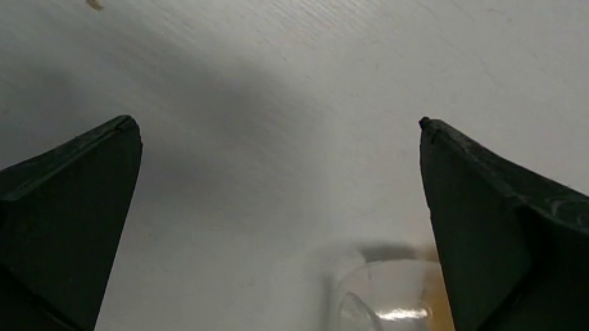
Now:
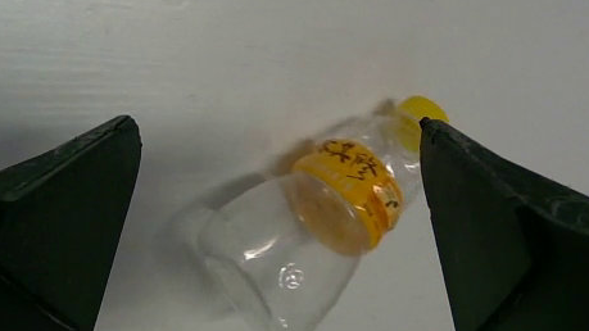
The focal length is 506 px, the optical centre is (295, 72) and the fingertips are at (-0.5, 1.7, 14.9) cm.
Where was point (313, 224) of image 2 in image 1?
[436, 323]
